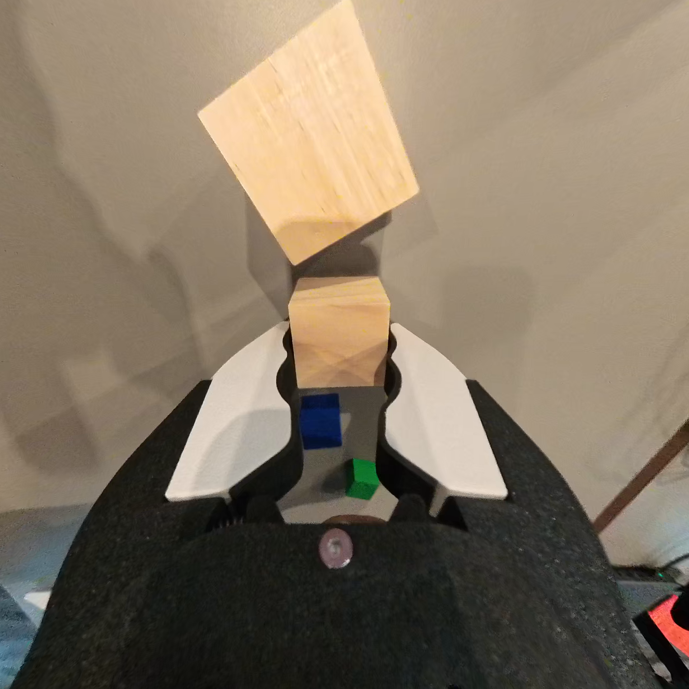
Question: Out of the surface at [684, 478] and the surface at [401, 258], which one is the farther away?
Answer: The surface at [684, 478]

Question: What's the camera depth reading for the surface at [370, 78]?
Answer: 0.082 m

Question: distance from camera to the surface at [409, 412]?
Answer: 0.081 m

